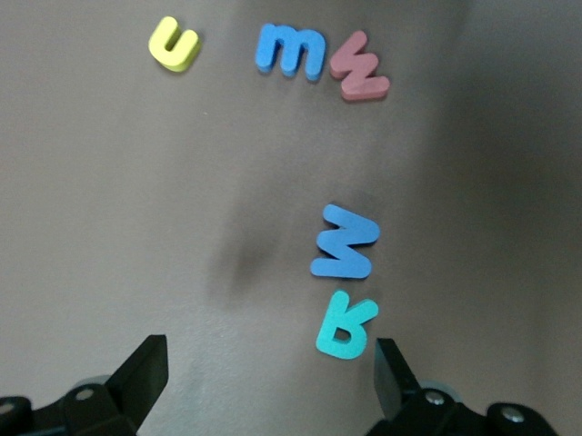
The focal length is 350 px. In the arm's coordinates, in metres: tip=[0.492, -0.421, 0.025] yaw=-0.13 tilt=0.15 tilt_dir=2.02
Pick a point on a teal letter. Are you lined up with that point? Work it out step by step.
Teal letter: at (344, 318)
Spot straight below the gripper: (280, 335)
Offset right in the picture ≈ 0.035 m
Offset up in the picture ≈ 0.011 m
Picture right, in the arm's axes = (cos(yaw), sin(yaw)) = (cos(-0.13), sin(-0.13)) = (0.992, -0.130)
Picture up, in the arm's axes = (-sin(yaw), cos(yaw)) = (0.130, 0.992)
Move = offset right * picture right + offset up * picture up = 0.035 * (0.992, -0.130) + 0.011 * (0.130, 0.992) = (0.036, 0.006) m
Target = tip + move = (0.492, -0.421) + (0.036, 0.006) = (0.528, -0.415) m
Length of the move = sqrt(0.036^2 + 0.006^2) = 0.036 m
Lined up (within 0.02 m)? 0.036 >= 0.02, so no
